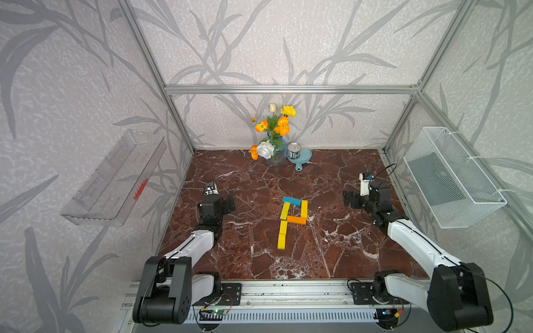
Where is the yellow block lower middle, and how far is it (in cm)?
(283, 224), 91.7 cm
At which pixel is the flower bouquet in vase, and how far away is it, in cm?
(272, 149), 84.8 cm
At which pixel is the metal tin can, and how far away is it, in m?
(294, 148), 1.162 m
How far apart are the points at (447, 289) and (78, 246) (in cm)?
92.2
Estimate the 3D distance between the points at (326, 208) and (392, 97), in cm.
64.3
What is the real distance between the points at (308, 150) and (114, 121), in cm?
90.1
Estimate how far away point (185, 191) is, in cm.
105.2
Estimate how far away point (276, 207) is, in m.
0.991
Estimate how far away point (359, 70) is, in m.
0.920
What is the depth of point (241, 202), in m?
1.010
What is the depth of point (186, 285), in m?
0.435
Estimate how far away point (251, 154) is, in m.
0.888
